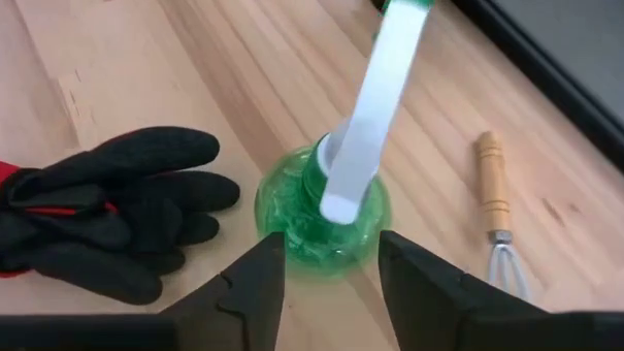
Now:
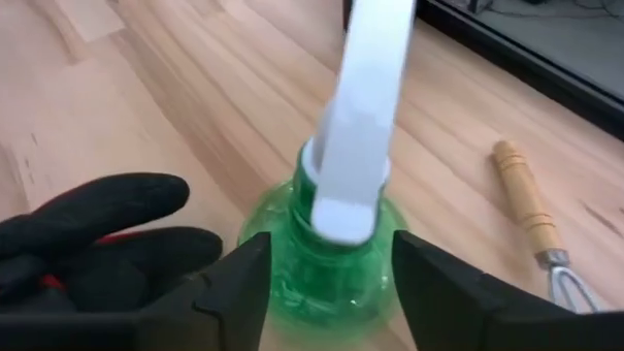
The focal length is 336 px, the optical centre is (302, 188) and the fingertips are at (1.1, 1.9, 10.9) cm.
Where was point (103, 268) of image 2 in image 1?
[149, 201]
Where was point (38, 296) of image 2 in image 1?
[102, 218]
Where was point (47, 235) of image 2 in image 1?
[107, 171]
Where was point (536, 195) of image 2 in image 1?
[502, 185]
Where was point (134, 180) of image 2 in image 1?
[174, 133]
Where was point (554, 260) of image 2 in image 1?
[500, 238]
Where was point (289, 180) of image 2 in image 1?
[303, 150]
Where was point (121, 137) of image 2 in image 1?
[154, 82]
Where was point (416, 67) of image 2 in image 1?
[429, 48]
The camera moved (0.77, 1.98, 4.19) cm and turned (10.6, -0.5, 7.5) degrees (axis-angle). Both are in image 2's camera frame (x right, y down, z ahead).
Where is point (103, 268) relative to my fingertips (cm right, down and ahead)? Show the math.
Same point in image 1: (149, 201)
Lens distortion: small
With the camera's turn undone = (149, 201) rotated by (-10.6, 0.5, -7.5) degrees = (155, 285)
Disparity in x = 155 - 103 = 52 px
Pixels from centre = 155 - 302 = -147 px
Depth = (focal length × move right - pixels from centre × move ahead) / disparity = (336 × 0.77 - (-147) × 4.19) / 52 = (258.72 - (-615.93)) / 52 = 874.65 / 52 = 16.8 cm
Right of the camera = (x - centre x) × depth / focal length = (103 - 302) × 16.8 / 336 = -10.0 cm
Down from the camera = (y - centre y) × depth / focal length = (268 - 188) × 16.8 / 336 = 4.0 cm
From the fingertips = (right, down, depth) - fingertips = (-10.0, 4.0, 16.8) - (1.1, 1.9, 10.9) = (-11.1, 2.1, 5.9) cm
Between the fingers? no
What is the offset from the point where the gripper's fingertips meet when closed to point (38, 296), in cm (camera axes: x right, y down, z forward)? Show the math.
Same point in image 1: (102, 218)
Lens distortion: small
With the camera's turn undone = (102, 218) rotated by (-10.6, 0.5, -7.5) degrees = (108, 309)
Disparity in x = 108 - 38 = 70 px
Pixels from centre = 108 - 302 = -194 px
Depth = (focal length × move right - pixels from centre × move ahead) / disparity = (336 × 0.77 - (-194) × 4.19) / 70 = (258.72 - (-812.86)) / 70 = 1071.58 / 70 = 15.3 cm
Right of the camera ≈ -12.2 cm
Down from the camera ≈ 5.0 cm
From the fingertips = (right, down, depth) - fingertips = (-12.2, 5.0, 15.3) - (1.1, 1.9, 10.9) = (-13.3, 3.1, 4.4) cm
Between the fingers? no
